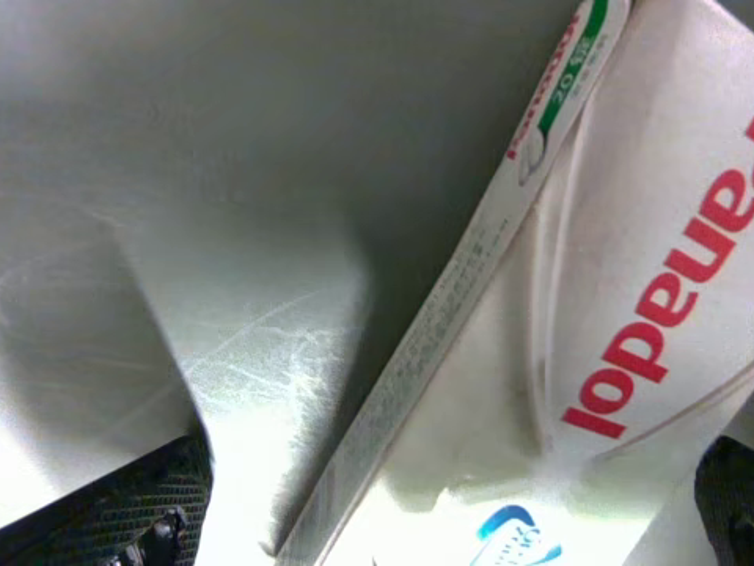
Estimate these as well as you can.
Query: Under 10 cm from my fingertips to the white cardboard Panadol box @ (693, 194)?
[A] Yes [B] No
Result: A
